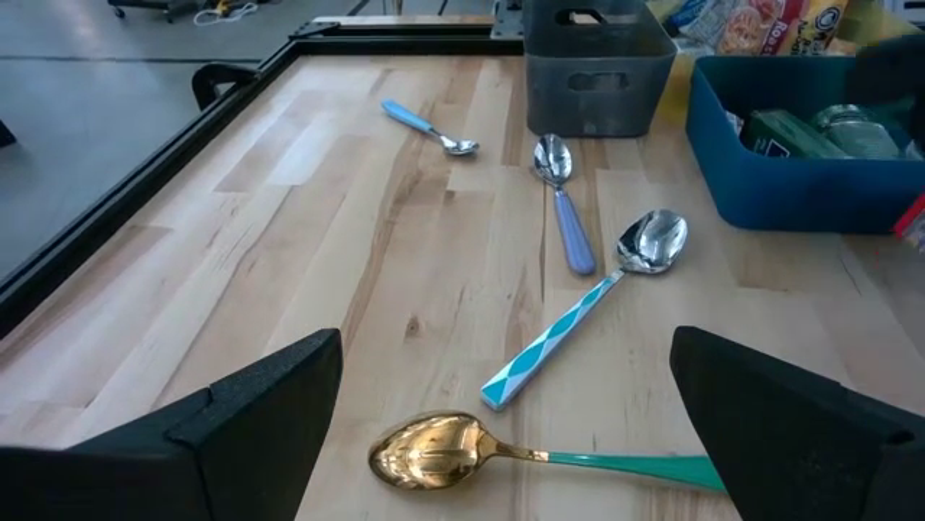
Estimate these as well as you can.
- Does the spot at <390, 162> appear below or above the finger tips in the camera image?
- The spot at <390, 162> appears above the finger tips in the camera image.
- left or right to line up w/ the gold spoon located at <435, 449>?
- Left, as far as I can tell.
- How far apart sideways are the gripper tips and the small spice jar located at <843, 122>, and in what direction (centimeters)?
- My estimate is 29.0 centimeters to the right.
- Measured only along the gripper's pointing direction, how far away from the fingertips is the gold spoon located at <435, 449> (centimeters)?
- 9.2 centimeters from the fingertips.
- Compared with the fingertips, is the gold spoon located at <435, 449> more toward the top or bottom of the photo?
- The gold spoon located at <435, 449> is nearer the bottom of the photo than the fingertips.
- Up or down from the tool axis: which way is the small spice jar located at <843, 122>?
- Move the gripper up.
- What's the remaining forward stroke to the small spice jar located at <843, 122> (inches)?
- Around 11.5 inches to go.
